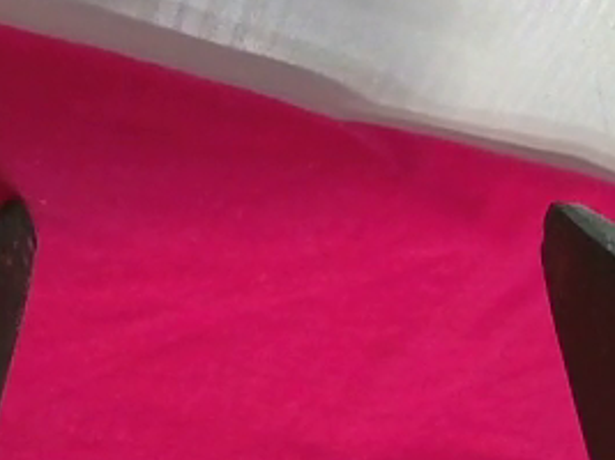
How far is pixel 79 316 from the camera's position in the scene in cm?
17.7

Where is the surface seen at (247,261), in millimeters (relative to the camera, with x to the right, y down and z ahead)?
(-12, 6, 180)

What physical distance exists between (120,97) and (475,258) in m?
0.090

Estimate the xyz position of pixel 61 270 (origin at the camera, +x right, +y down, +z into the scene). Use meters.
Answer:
(-0.046, 0.008, 0.168)

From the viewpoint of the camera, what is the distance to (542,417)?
0.251m

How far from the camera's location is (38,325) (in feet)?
0.575

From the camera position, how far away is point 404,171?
176 millimetres

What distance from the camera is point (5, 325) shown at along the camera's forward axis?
13.8 centimetres

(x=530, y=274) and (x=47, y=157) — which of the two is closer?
(x=47, y=157)

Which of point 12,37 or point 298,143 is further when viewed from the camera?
point 298,143

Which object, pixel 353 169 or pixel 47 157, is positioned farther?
pixel 353 169

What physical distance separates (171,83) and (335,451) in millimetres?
115

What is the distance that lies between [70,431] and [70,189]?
63 millimetres

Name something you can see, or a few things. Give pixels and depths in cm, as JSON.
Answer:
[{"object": "pink cloth", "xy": [289, 428], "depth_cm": 21.7}]

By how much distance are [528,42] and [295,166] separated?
51mm

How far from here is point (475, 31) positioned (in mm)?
166

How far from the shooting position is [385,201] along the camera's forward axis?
18.0cm

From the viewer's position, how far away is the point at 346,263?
189 mm
